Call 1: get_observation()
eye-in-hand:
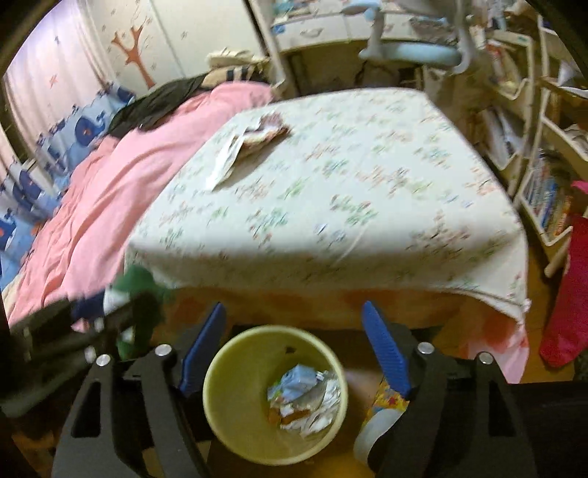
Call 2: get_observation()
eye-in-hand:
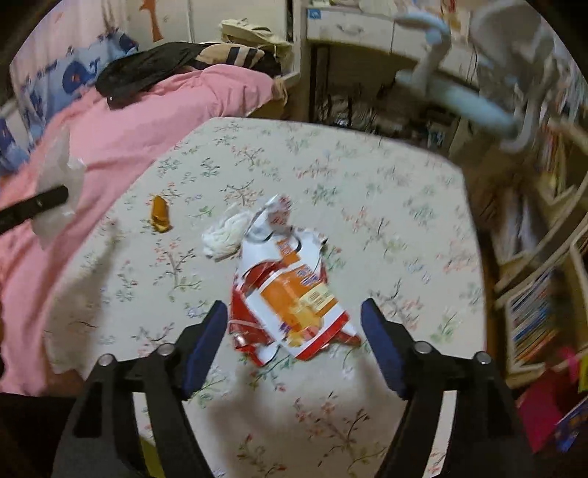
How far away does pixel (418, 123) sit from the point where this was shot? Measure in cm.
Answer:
112.6 centimeters
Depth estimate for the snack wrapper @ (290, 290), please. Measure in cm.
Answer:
16.5 centimeters
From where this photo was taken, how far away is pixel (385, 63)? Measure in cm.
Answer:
103.6 centimeters
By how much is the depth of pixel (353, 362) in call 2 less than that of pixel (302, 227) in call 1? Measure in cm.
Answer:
4.3 centimeters
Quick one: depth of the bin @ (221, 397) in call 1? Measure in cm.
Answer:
30.2 centimeters
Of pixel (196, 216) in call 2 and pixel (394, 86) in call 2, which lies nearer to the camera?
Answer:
pixel (196, 216) in call 2
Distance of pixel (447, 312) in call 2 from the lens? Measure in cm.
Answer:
17.2 centimeters
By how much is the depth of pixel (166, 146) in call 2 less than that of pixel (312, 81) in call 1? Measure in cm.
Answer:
110.0 centimeters
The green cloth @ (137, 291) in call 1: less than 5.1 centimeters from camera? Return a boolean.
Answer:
false
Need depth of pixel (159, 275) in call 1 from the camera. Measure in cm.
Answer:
29.8 centimeters
